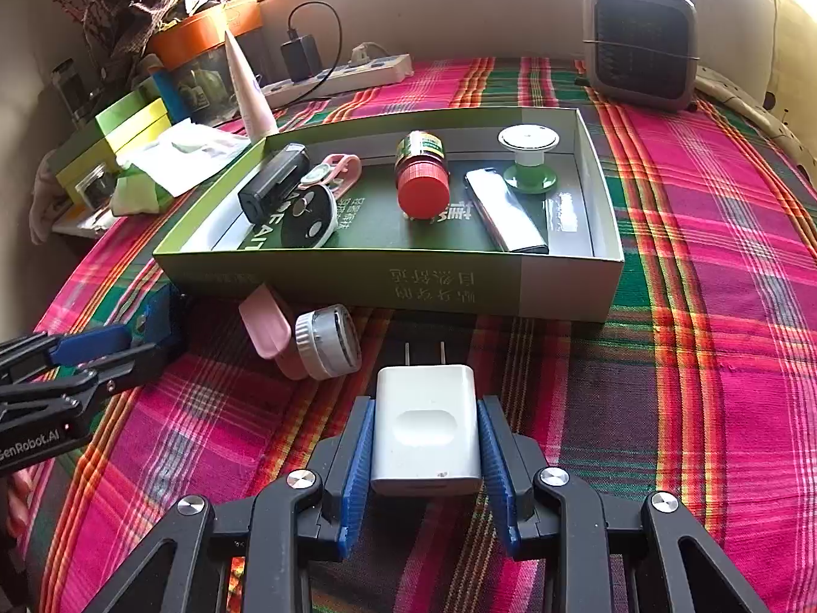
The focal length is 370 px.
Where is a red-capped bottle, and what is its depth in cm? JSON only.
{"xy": [422, 180], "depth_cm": 18.0}
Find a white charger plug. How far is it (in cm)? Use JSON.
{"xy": [425, 441], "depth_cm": 10.4}
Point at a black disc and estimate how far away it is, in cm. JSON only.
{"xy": [307, 216], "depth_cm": 19.2}
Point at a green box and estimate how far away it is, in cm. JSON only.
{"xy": [425, 283], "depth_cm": 14.6}
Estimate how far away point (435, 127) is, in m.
0.233
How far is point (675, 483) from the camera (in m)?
0.096
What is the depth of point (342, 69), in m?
0.440
